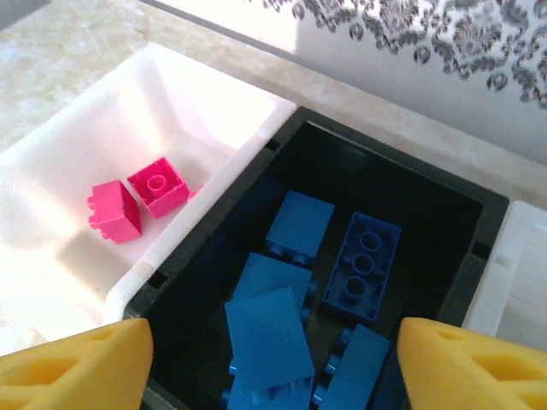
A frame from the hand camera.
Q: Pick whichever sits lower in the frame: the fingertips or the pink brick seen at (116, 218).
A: The fingertips.
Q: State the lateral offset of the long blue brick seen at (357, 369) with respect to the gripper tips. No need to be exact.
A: Right 4 centimetres.
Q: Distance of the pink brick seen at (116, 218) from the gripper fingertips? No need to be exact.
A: 16 centimetres.
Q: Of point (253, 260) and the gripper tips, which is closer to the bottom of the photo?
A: The gripper tips.
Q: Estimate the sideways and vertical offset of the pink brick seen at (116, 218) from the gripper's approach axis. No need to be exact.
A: Left 10 centimetres, then down 3 centimetres.
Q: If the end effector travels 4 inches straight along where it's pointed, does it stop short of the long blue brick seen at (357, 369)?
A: No.
